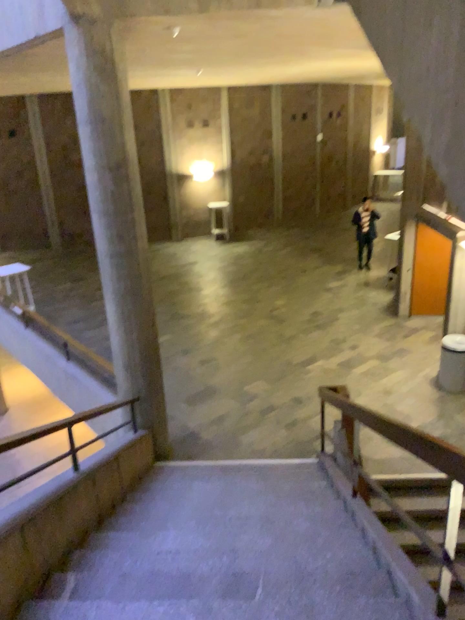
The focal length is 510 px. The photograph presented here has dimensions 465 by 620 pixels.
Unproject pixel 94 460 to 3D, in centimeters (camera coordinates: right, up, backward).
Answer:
(-101, -116, -381)

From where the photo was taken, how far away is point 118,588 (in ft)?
8.75

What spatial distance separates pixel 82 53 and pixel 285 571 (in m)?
4.44

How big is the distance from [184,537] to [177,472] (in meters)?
1.62

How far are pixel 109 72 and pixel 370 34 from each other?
239cm

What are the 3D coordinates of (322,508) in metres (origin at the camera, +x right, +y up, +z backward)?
(0.69, -1.56, -3.92)

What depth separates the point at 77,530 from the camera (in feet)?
11.1

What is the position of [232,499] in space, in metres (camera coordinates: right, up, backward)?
(0.01, -1.57, -4.12)

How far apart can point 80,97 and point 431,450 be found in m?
4.21

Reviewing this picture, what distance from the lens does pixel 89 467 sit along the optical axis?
366 cm

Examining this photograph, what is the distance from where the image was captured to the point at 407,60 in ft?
9.69

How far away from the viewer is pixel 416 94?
113 inches

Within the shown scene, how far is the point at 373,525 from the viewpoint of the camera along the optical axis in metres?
3.33

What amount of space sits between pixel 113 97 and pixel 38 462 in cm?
344

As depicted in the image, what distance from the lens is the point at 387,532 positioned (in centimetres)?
305

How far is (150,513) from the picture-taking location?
12.7 feet

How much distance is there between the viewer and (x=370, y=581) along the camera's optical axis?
2.67 metres
